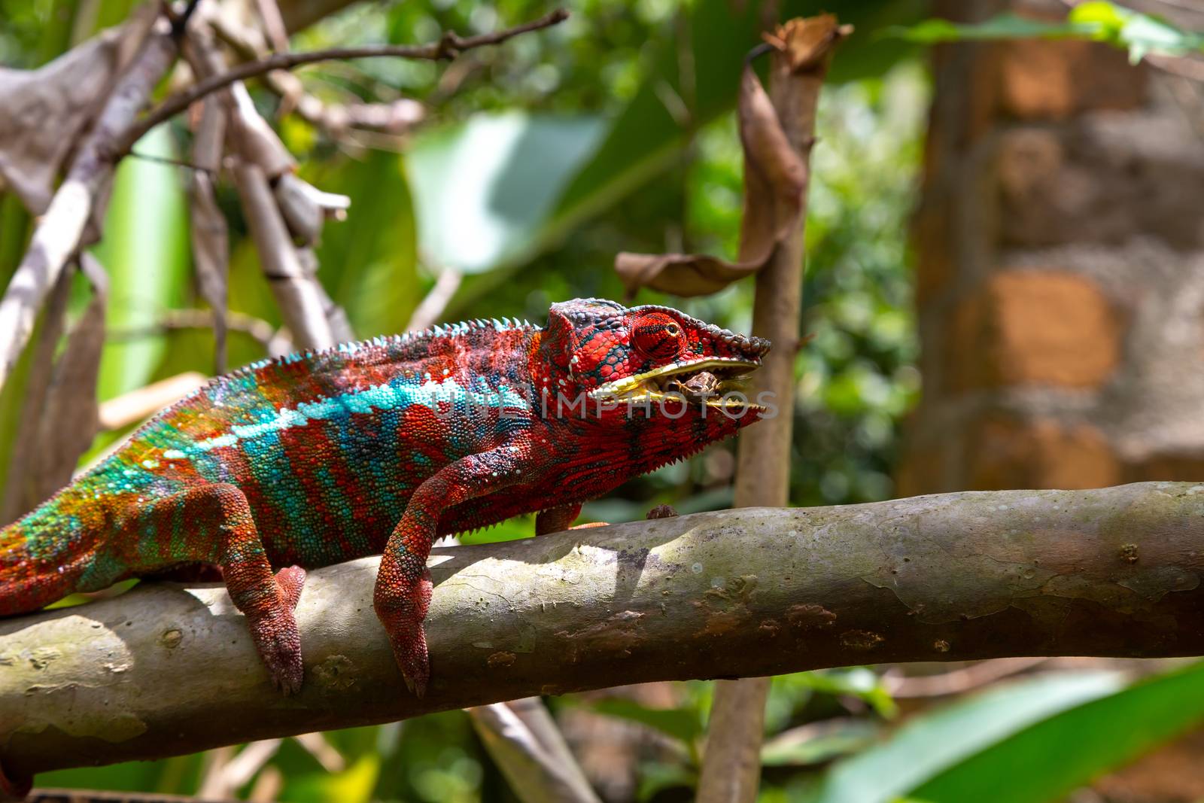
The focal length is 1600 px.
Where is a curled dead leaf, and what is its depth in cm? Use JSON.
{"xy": [760, 176], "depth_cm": 44.5}
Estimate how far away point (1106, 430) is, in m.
0.64
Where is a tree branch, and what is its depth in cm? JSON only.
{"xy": [299, 59], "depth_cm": 44.2}
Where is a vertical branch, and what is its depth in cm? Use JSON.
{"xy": [266, 204], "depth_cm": 47.9}
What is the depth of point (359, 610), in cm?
37.0
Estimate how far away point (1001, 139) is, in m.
0.67
